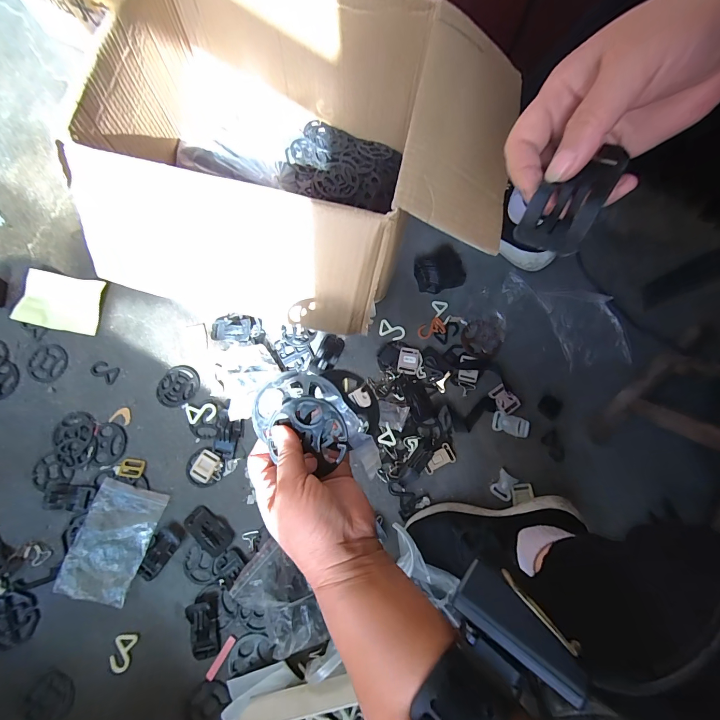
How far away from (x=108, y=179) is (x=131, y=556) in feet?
1.580

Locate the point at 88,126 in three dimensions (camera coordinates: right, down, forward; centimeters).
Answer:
(-30.2, -26.0, 39.0)

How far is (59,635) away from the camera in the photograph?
0.472 m

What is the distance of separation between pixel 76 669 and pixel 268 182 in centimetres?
71.8

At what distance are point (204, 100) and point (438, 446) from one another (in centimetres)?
64.6

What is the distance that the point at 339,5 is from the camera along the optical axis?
437 millimetres

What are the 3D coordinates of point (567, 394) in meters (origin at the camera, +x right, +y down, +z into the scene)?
(0.335, 0.056, 0.567)

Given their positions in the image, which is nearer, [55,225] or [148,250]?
[148,250]

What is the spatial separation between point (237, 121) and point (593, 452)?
778 mm

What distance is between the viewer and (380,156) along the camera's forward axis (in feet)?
1.914

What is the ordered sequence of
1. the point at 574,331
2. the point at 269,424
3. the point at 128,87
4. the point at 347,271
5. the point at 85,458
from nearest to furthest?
the point at 269,424, the point at 347,271, the point at 128,87, the point at 85,458, the point at 574,331

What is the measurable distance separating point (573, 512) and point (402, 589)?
1.188 ft

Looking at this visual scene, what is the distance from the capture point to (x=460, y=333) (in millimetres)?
584

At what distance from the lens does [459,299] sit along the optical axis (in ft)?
1.954

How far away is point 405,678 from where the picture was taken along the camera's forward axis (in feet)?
0.573

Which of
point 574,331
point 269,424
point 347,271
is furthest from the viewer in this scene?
point 574,331

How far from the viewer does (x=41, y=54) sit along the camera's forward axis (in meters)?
0.731

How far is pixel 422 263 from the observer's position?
57.3cm

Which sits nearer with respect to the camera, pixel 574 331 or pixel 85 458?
pixel 85 458

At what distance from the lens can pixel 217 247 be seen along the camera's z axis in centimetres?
41.5

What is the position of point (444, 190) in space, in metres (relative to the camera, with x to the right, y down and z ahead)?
(0.089, -0.177, 0.367)

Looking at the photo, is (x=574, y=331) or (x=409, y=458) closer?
(x=409, y=458)

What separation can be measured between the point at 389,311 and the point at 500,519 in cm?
34.5
